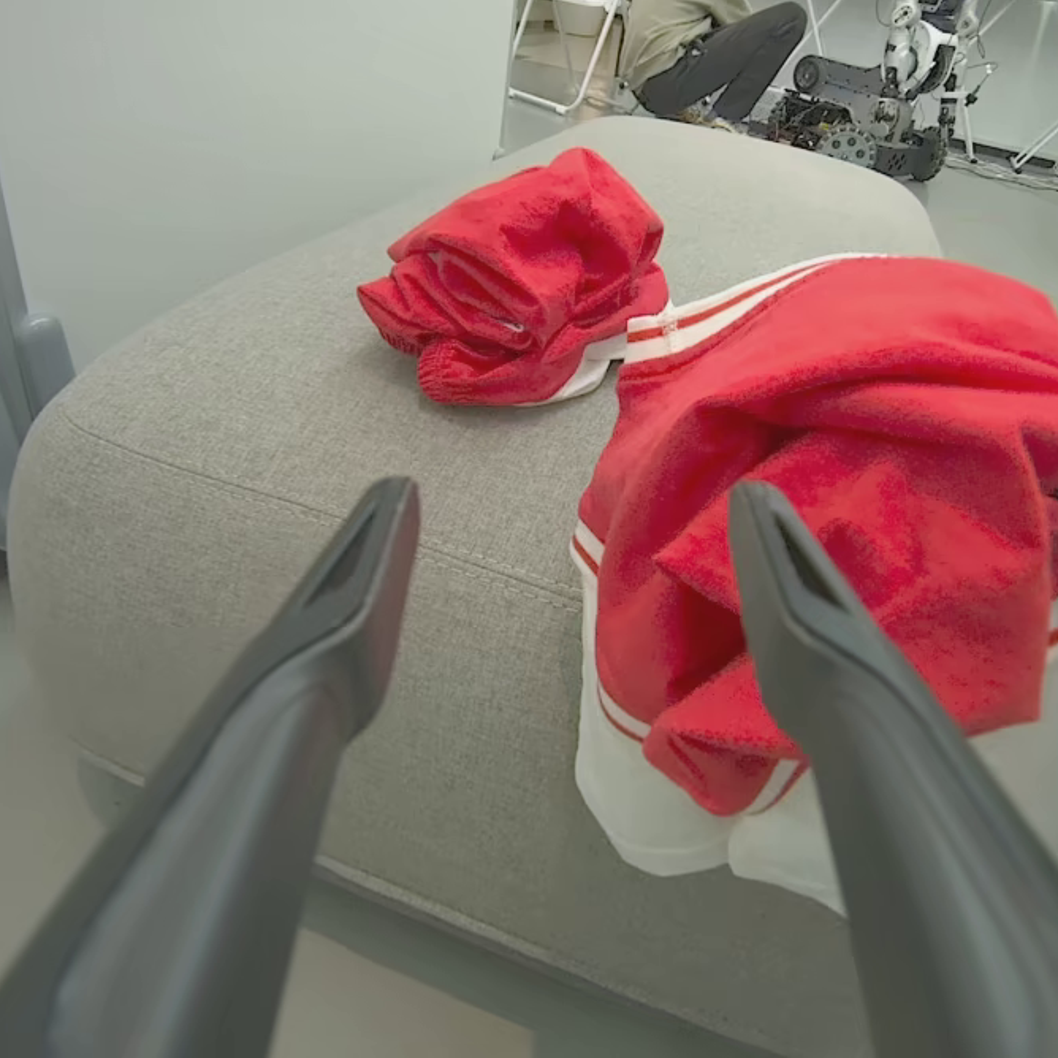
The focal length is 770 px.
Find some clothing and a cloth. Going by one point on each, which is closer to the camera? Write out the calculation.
Clothing: pixel (729, 62), depth: about 259.2 cm
Cloth: pixel (525, 276), depth: about 33.4 cm
Comparison: 33.4 < 259.2
Closer: cloth
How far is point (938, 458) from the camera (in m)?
0.146
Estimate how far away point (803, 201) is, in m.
0.797
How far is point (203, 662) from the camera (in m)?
0.367
